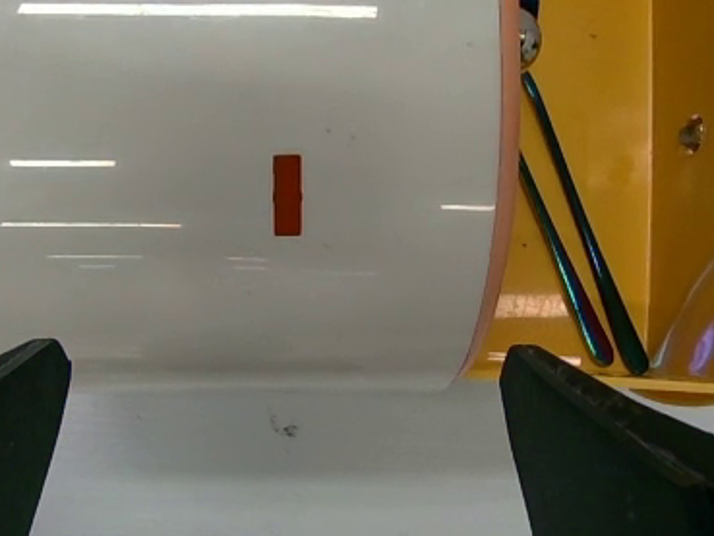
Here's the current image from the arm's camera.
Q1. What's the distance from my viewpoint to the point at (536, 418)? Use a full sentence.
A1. From the lens, the point at (536, 418) is about 133 mm away.

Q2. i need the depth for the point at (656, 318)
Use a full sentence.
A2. Measured from the camera, the point at (656, 318) is 342 mm away.

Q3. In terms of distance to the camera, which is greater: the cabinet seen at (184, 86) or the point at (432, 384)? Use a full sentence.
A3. Given the cabinet seen at (184, 86) and the point at (432, 384), the farther one from the lens is the point at (432, 384).

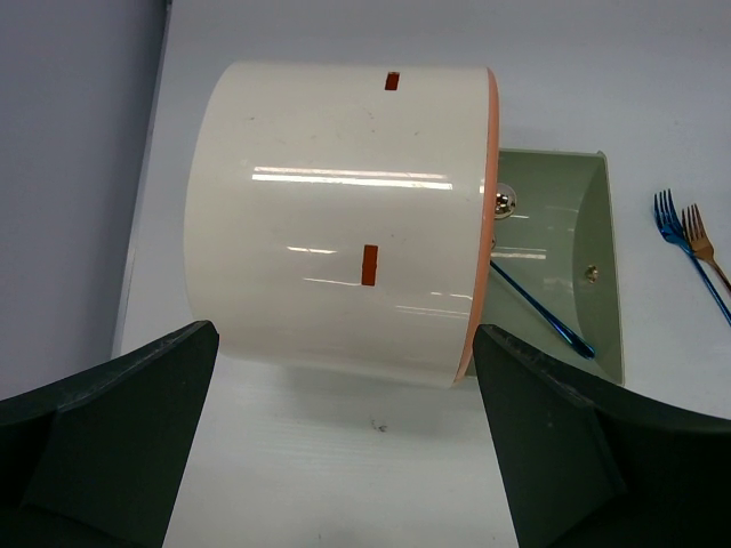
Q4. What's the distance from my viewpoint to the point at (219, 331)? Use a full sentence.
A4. From the lens, the point at (219, 331) is about 265 mm away.

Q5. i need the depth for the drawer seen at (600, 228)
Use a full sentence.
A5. Measured from the camera, the drawer seen at (600, 228) is 415 mm away.

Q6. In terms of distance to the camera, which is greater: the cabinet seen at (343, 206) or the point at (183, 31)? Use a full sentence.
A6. Given the cabinet seen at (343, 206) and the point at (183, 31), the farther one from the lens is the point at (183, 31).

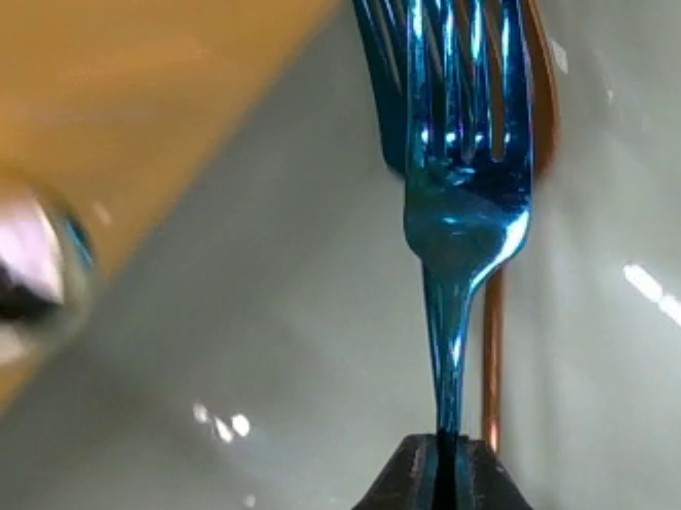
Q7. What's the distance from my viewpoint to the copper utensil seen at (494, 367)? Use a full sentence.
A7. From the lens, the copper utensil seen at (494, 367) is about 210 mm away.

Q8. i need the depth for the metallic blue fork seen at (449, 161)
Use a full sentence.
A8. Measured from the camera, the metallic blue fork seen at (449, 161) is 138 mm away.

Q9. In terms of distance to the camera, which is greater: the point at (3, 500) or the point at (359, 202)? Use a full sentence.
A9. Given the point at (3, 500) and the point at (359, 202), the farther one from the lens is the point at (3, 500).

